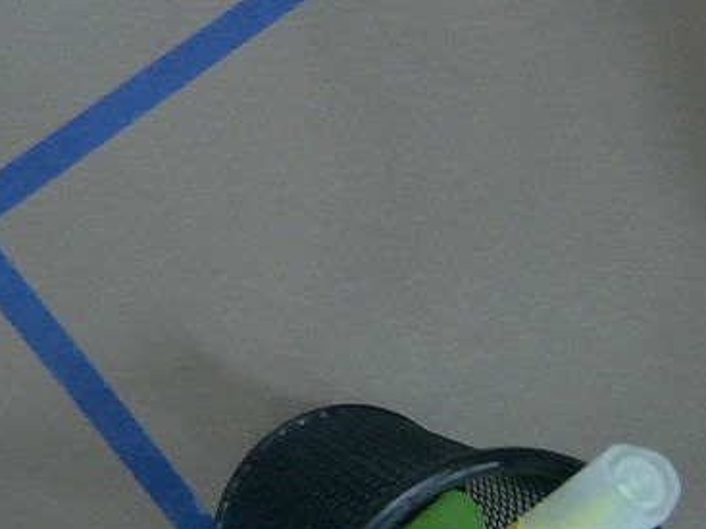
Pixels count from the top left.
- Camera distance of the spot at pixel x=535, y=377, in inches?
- 11.3 in
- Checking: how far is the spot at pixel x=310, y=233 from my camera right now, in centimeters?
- 26.3 cm
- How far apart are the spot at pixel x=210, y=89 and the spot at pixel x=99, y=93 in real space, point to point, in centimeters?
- 3.1 cm
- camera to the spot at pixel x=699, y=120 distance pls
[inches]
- 12.2 in
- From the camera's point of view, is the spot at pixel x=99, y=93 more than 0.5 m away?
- nope
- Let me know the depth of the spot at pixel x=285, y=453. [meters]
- 0.239 m
